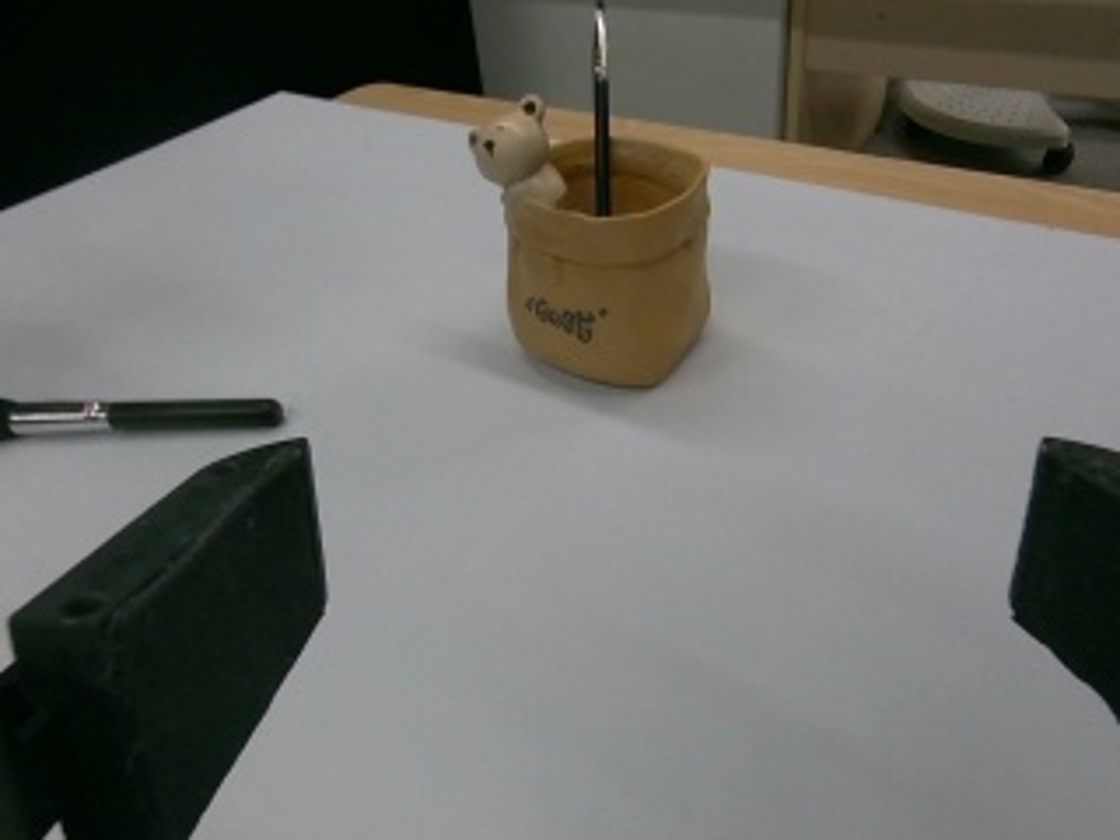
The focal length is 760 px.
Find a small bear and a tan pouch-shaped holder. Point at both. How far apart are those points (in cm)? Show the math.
Small bear: at (509, 145), depth: about 26.3 cm
Tan pouch-shaped holder: at (607, 274), depth: about 27.1 cm
Difference in the image plane: about 5.5 cm
Depth difference = 27.1 - 26.3 = 0.8 cm
Straight-line distance = sqrt(difference in the image plane^2 + depth difference^2) = sqrt(5.5^2 + 0.8^2) = 5.6 cm
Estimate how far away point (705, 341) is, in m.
0.328
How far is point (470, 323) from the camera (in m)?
0.356
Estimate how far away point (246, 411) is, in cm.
30.9
